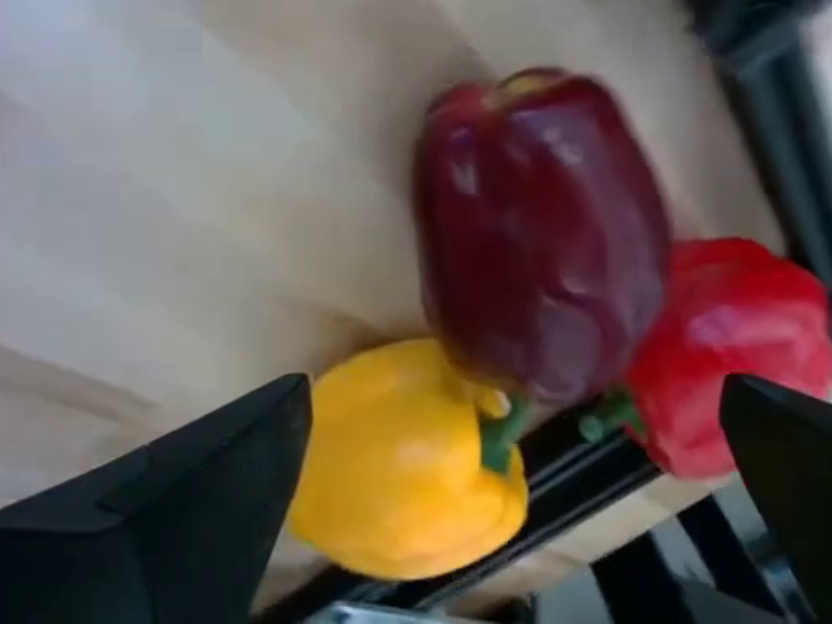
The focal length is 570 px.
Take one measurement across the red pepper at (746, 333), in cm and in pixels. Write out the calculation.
Actual span ~ 8.1 cm
Endpoints: (693, 477), (776, 256)
Apparent span = sqrt((776 - 693)**2 + (477 - 256)**2) = 236 px
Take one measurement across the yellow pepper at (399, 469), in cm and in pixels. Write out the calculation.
Actual span ~ 8.3 cm
Endpoints: (375, 348), (421, 577)
Apparent span = sqrt((421 - 375)**2 + (577 - 348)**2) = 234 px
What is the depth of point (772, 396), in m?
0.094
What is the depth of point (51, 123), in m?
0.140
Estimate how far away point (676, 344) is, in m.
0.176
